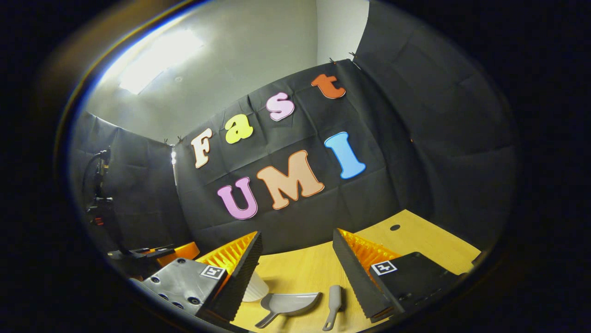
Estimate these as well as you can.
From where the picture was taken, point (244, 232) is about 0.845 meters away.
